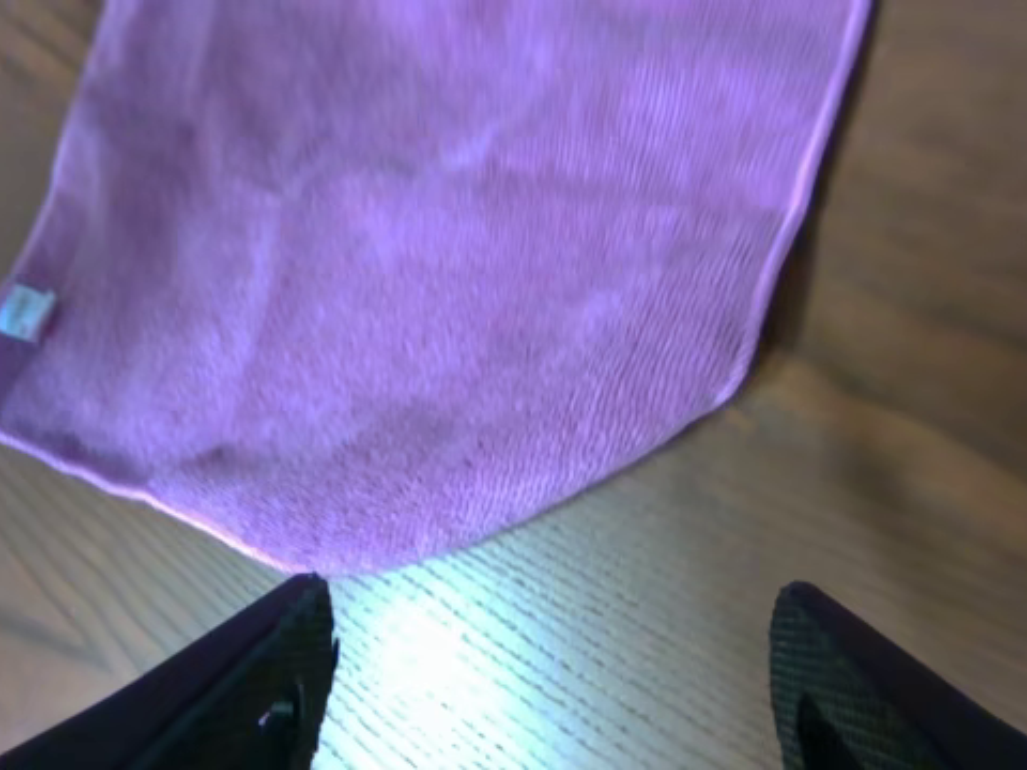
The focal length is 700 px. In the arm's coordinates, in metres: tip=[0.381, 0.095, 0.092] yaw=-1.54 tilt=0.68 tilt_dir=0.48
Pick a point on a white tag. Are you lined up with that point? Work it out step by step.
White tag: pixel (20, 321)
Spot straight below the gripper: (670, 570)
Offset right in the picture: about -0.265 m
Offset up in the picture: about 0.090 m
Picture right, in the arm's axes = (cos(yaw), sin(yaw)) = (cos(-1.54), sin(-1.54)) = (0.031, -1.000)
Picture up, in the arm's axes = (-sin(yaw), cos(yaw)) = (1.000, 0.031)
Move = offset right * picture right + offset up * picture up = -0.265 * (0.031, -1.000) + 0.090 * (1.000, 0.031) = (0.082, 0.268) m
Target = tip + move = (0.381, 0.095) + (0.082, 0.268) = (0.463, 0.363) m
Length of the move = sqrt(0.082^2 + 0.268^2) = 0.280 m
Lined up (within 0.02 m)? 0.280 >= 0.02, so no
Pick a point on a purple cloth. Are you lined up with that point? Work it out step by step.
Purple cloth: pixel (418, 223)
Spot straight below the gripper: (670, 570)
Offset right in the picture: about -0.080 m
Offset up in the picture: about 0.109 m
Picture right, in the arm's axes = (cos(yaw), sin(yaw)) = (cos(-1.54), sin(-1.54)) = (0.031, -1.000)
Picture up, in the arm's axes = (-sin(yaw), cos(yaw)) = (1.000, 0.031)
Move = offset right * picture right + offset up * picture up = -0.080 * (0.031, -1.000) + 0.109 * (1.000, 0.031) = (0.107, 0.083) m
Target = tip + move = (0.381, 0.095) + (0.107, 0.083) = (0.488, 0.178) m
Length of the move = sqrt(0.107^2 + 0.083^2) = 0.135 m
Lined up (within 0.02 m)? 0.135 >= 0.02, so no
